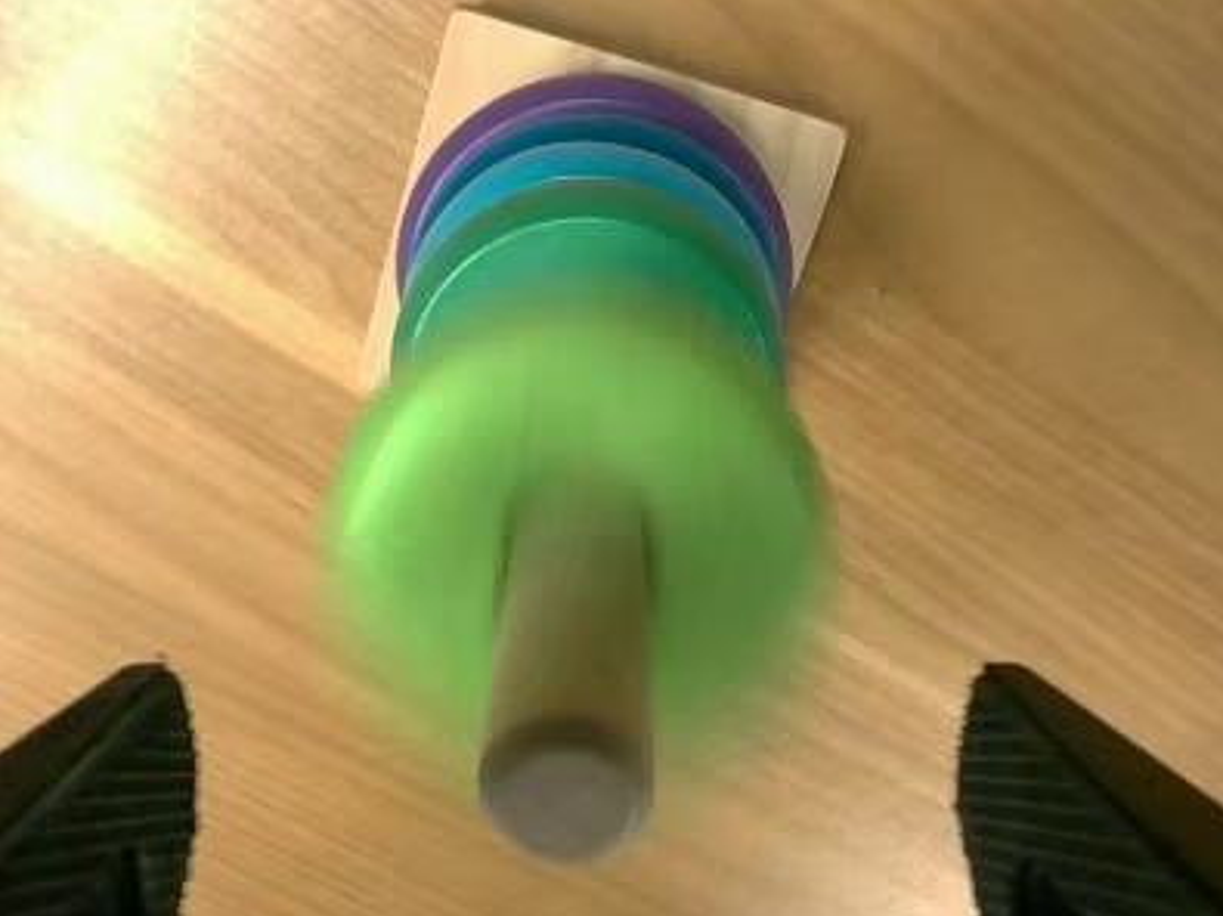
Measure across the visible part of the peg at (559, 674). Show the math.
True size: about 1.3 cm
Edges: (493, 674), (651, 674)
Apparent size = 651 - 493 = 158 px
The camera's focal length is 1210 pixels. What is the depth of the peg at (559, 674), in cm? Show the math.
Distance from the camera = focal length * true size / apparent size = 1210 * 1.3 / 158 = 10.0 cm
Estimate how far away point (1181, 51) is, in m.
0.254
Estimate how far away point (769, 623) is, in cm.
13.6
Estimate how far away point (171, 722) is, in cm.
9.3
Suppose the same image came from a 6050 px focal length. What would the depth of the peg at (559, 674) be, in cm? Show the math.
Distance from the camera = focal length * true size / apparent size = 6050 * 1.3 / 158 = 49.8 cm
